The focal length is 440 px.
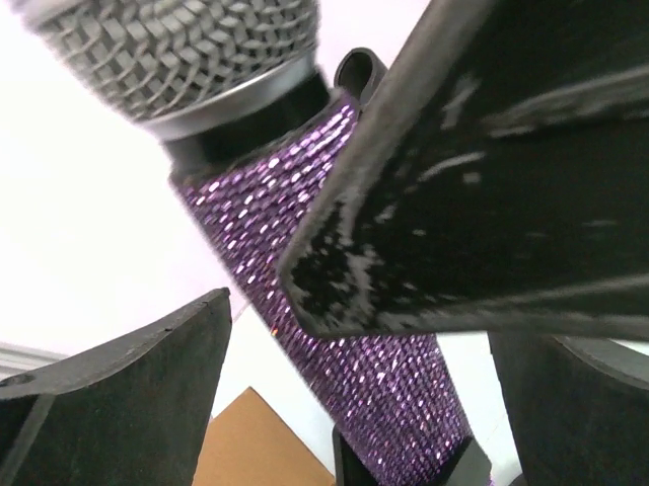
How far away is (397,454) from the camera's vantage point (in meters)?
0.122

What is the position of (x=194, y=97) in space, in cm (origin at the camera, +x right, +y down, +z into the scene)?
(-2.0, -2.2, 6.8)

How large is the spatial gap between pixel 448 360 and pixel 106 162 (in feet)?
1.491

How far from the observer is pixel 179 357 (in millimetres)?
110

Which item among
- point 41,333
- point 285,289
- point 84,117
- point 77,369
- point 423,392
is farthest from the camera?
point 41,333

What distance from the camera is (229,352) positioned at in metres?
0.696

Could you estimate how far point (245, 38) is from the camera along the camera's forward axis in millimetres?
66

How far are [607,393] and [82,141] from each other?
1.851 feet

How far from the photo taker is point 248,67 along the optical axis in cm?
6.8

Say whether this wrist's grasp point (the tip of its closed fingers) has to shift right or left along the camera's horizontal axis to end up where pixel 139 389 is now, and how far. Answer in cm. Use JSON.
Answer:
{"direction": "left", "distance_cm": 4.9}

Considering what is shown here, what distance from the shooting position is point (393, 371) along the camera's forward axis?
0.355ft

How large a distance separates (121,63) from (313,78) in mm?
30

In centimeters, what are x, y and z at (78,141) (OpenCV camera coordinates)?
(-27.4, -11.4, 51.2)

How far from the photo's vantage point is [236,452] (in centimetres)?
36.7

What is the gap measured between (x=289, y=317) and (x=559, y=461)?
0.218 feet

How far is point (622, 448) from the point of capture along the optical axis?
2.65 inches

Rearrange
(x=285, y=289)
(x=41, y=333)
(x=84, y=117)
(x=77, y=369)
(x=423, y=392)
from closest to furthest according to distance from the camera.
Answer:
1. (x=285, y=289)
2. (x=77, y=369)
3. (x=423, y=392)
4. (x=84, y=117)
5. (x=41, y=333)

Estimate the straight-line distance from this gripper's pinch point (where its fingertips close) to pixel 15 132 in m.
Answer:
0.489

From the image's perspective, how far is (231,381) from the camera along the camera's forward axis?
0.665 m

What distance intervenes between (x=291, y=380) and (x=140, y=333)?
0.511 meters

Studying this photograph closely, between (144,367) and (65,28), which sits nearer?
(65,28)

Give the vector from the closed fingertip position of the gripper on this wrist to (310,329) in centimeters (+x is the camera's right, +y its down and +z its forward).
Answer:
(-1.3, -0.7, -8.7)

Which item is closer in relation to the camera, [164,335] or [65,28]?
[65,28]

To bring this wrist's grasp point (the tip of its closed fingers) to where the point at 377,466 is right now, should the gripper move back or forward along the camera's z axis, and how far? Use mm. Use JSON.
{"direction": "back", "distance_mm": 23}

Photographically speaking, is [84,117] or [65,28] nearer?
[65,28]

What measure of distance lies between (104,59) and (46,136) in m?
0.515

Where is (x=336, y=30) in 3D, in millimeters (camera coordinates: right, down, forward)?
(17, -287, 589)
